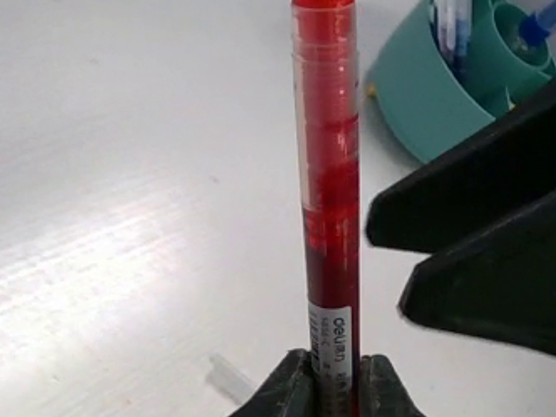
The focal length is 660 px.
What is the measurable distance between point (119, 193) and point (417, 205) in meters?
0.292

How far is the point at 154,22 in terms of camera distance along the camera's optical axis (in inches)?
19.60

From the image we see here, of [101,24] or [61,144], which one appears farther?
[101,24]

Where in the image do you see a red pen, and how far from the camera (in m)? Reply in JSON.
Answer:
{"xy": [327, 185], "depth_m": 0.104}

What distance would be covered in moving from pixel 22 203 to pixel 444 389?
306mm

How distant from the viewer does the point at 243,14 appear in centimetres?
54.5

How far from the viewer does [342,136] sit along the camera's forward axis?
101mm

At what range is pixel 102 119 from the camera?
43.9cm

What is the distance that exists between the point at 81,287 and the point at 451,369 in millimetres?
270

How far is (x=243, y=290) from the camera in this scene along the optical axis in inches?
16.80

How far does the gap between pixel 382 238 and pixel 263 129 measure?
346mm

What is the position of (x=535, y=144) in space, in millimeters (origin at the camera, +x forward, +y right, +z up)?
(156, 62, 16)

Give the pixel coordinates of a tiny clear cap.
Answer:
(231,377)

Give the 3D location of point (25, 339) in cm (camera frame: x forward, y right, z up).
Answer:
(35.5, -13.1, -6.9)

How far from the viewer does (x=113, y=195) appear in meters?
0.418

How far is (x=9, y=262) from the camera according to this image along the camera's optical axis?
371 millimetres

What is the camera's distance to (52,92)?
432 millimetres

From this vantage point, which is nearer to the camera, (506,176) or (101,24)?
(506,176)

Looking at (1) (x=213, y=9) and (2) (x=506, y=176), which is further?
(1) (x=213, y=9)

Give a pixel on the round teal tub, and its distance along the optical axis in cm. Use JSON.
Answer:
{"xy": [453, 84], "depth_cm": 48.1}
